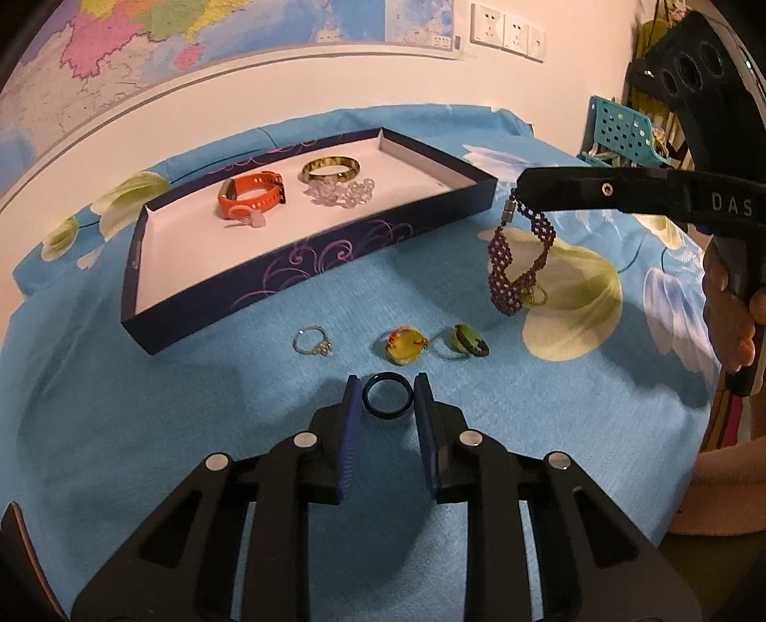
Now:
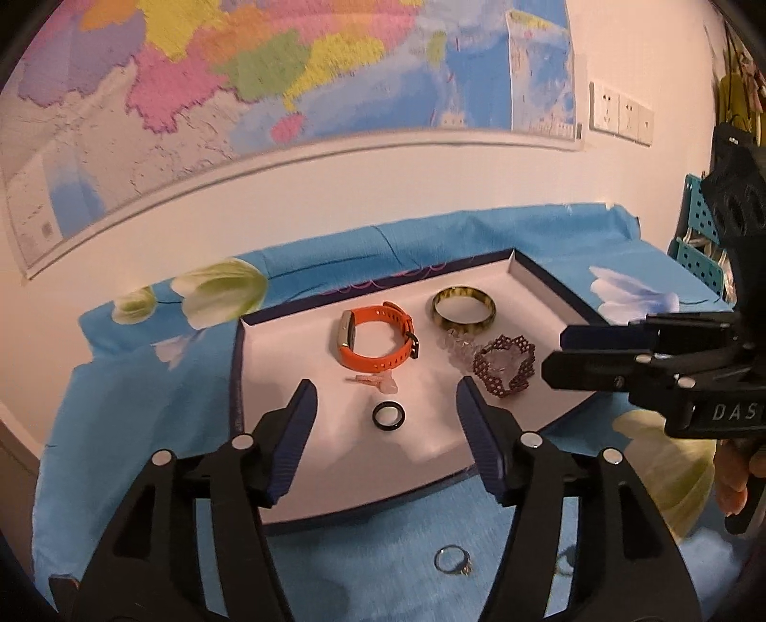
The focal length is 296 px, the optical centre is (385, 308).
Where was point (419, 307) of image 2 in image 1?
[292, 175]
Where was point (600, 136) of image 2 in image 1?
[482, 48]
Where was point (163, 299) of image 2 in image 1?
[83, 223]
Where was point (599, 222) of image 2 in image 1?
[482, 121]
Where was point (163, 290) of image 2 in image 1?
[84, 215]
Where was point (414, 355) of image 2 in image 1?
[283, 201]
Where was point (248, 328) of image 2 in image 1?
[151, 213]
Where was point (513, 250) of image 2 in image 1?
[381, 129]
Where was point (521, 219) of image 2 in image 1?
[397, 114]
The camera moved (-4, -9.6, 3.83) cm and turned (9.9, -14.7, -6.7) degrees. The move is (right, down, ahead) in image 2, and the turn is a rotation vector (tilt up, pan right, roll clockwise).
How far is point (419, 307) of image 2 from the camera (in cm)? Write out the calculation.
Same point in image 1: (292, 175)
Lens distortion: too large to triangulate
Estimated depth ≈ 27.9 cm
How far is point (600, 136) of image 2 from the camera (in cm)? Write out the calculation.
Same point in image 1: (482, 48)
Lens distortion: too large to triangulate
Estimated depth ≈ 33.9 cm
